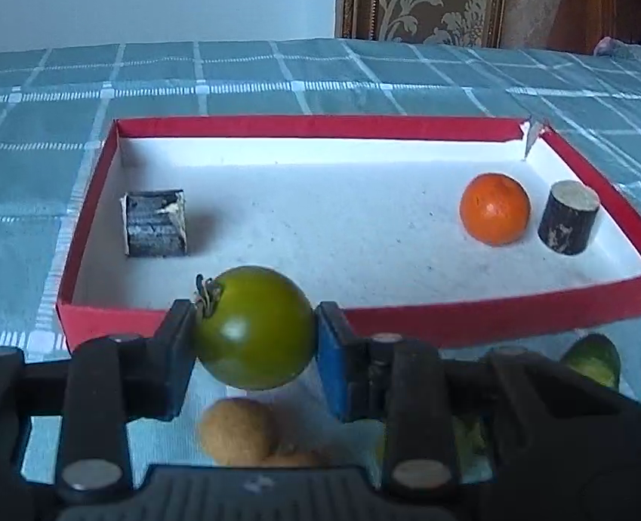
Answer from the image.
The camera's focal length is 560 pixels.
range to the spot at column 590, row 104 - 57.2 centimeters
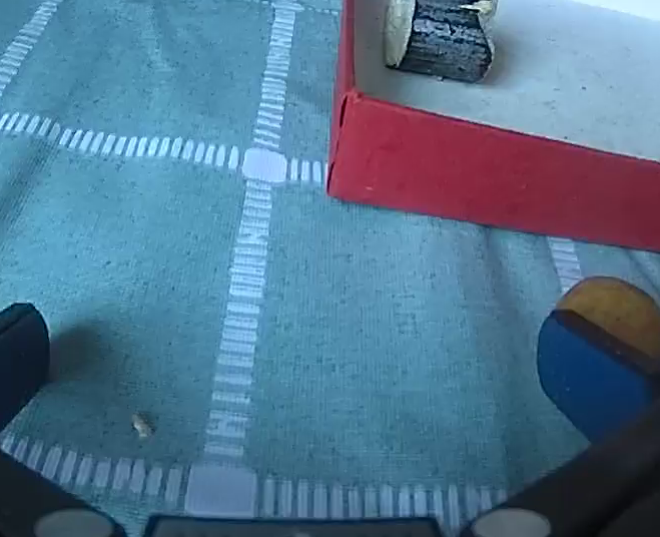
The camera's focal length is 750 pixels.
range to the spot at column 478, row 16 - 23.5 centimeters
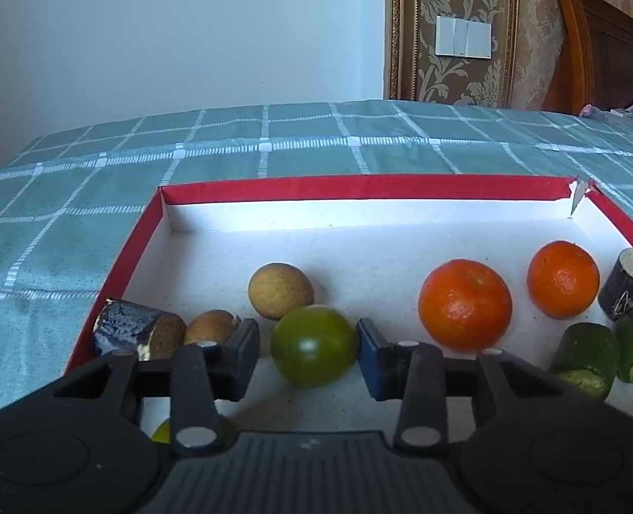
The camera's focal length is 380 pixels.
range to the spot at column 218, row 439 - 6.2 centimeters
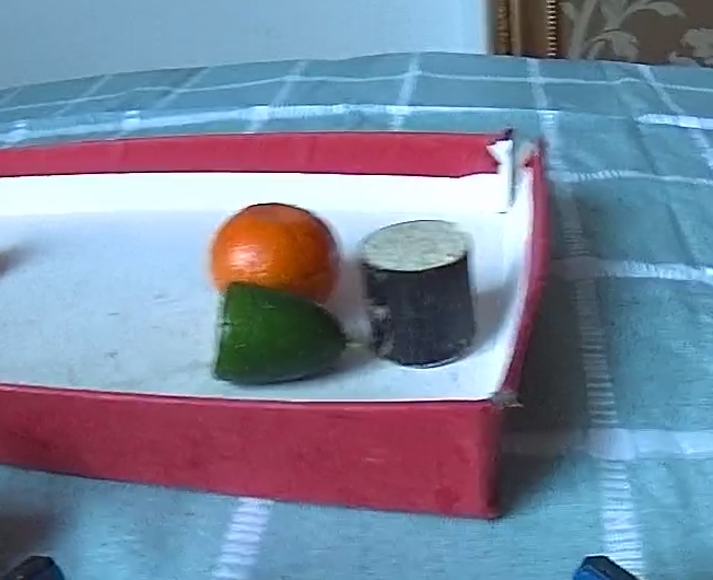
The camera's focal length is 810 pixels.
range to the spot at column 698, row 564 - 17.2 centimeters
